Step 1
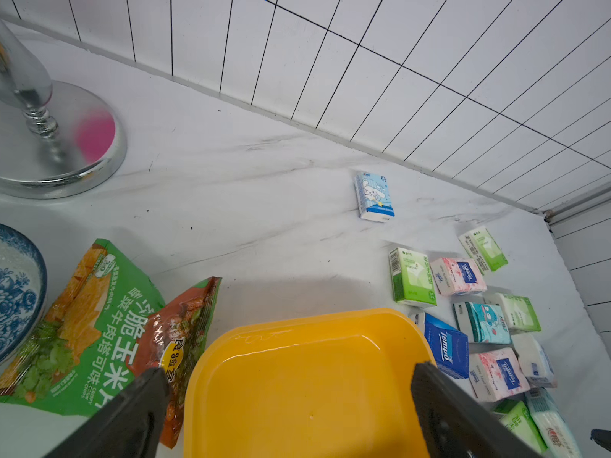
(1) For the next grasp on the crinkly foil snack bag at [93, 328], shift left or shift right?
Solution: left
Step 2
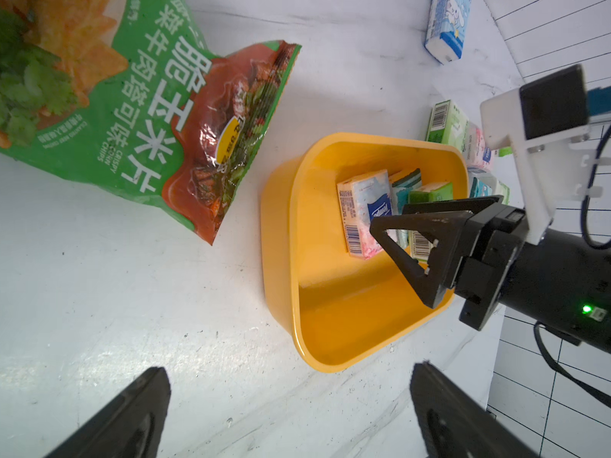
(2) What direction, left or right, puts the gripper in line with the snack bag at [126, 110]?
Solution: left
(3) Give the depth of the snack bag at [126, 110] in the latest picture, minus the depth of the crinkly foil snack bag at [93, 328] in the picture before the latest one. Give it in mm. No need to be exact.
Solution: -74 millimeters
